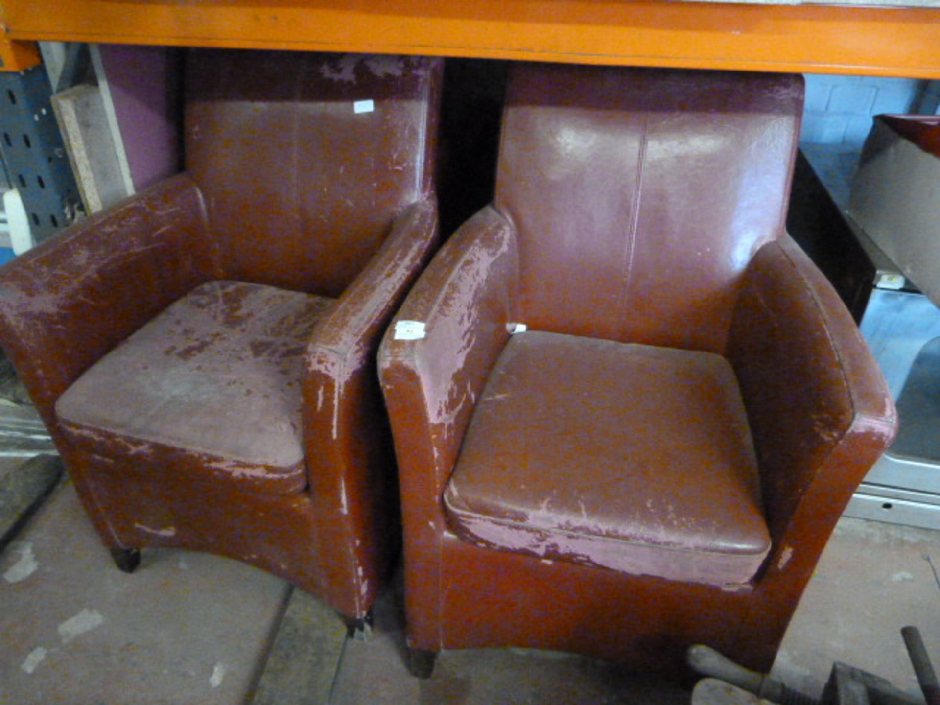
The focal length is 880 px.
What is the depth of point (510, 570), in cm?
133.9
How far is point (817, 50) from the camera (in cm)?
118.9
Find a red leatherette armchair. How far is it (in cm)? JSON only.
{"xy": [629, 379], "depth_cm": 149.4}
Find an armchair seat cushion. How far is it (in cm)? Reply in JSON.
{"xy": [613, 460], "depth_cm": 130.7}
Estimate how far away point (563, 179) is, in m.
1.555
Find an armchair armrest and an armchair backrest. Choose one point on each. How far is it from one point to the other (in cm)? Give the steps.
Armchair armrest: at (359, 409), depth: about 130.2 cm
Armchair backrest: at (643, 194), depth: about 154.1 cm
Offset in the image plane: about 59.1 cm
Depth offset = 154.1 - 130.2 = 23.9 cm
Straight-line distance = sqrt(offset in the image plane^2 + depth offset^2) = sqrt(59.1^2 + 23.9^2) = 63.7 cm
